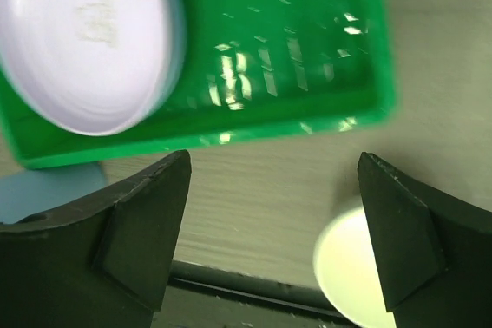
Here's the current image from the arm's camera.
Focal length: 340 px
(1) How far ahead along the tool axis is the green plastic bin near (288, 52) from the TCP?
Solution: 147 mm
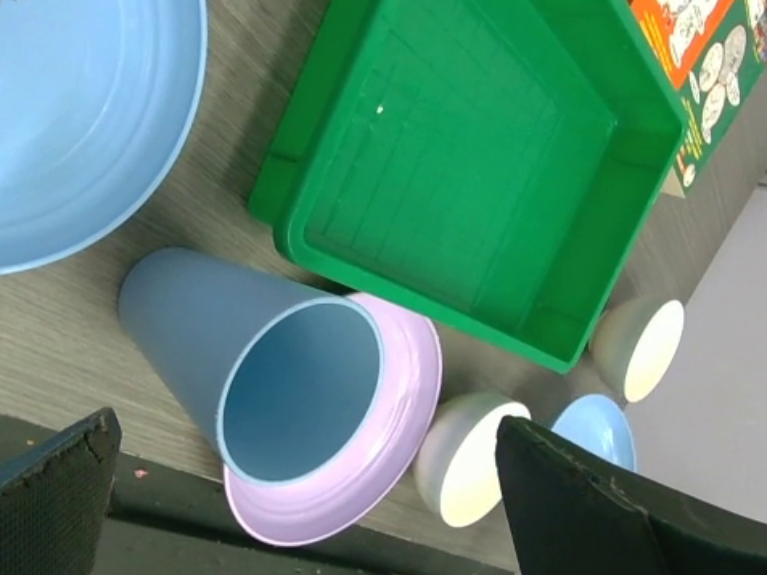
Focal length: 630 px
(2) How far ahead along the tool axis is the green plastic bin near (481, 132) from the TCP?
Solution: 333 mm
